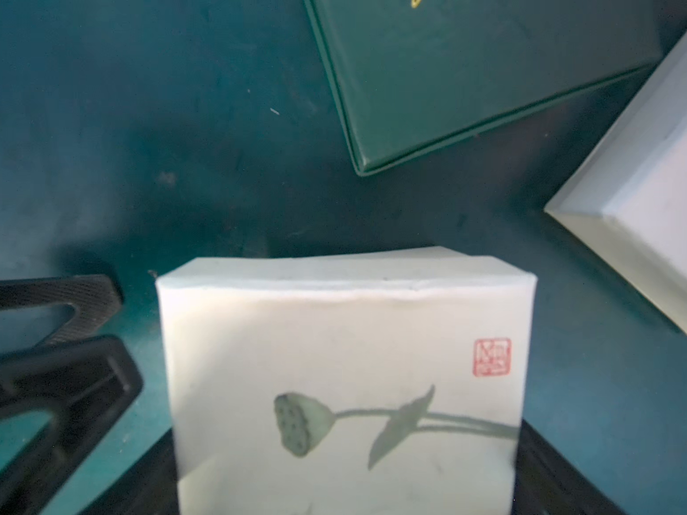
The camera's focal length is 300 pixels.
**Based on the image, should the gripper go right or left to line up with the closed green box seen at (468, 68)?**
Right.

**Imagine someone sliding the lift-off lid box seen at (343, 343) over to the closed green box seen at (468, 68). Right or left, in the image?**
Right.

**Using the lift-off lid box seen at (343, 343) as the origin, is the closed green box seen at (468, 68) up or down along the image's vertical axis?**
Up.

